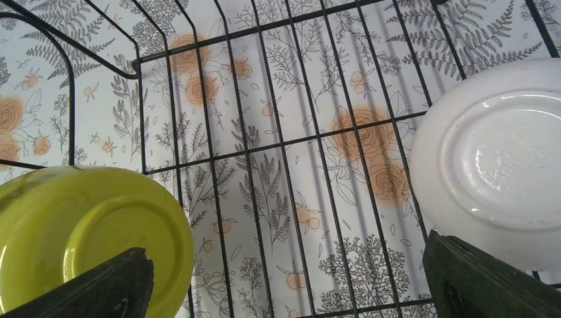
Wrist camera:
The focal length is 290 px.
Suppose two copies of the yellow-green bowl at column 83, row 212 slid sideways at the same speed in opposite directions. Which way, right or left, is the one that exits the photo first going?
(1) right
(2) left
(2) left
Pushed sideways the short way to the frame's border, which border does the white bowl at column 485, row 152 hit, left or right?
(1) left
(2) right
(2) right
